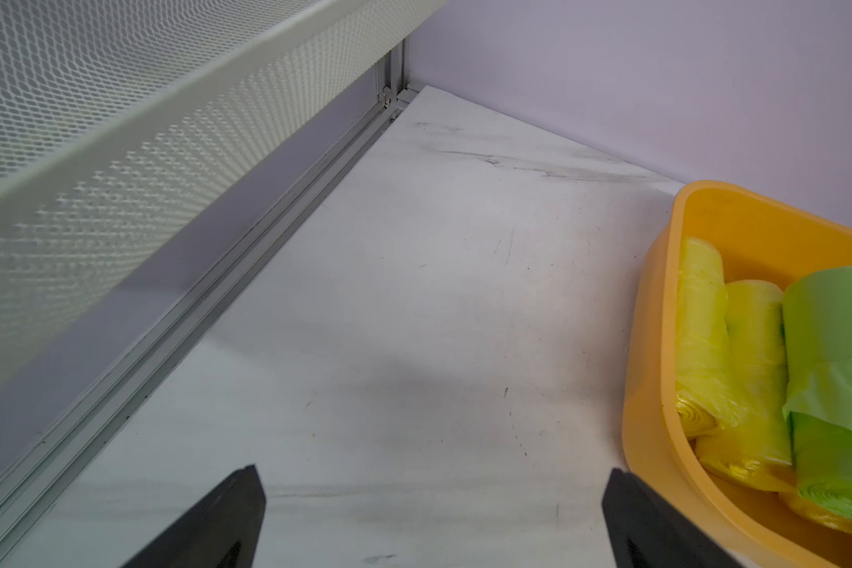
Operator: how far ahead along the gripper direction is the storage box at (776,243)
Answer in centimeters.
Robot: 21.0
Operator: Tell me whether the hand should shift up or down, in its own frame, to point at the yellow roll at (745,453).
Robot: down
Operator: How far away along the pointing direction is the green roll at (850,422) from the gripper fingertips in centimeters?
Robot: 5.4
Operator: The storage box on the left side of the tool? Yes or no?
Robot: No
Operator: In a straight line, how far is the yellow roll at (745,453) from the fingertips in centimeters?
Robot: 19.4
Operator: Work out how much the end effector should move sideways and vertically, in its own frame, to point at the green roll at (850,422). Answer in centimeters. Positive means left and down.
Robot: (-18.6, 3.1)
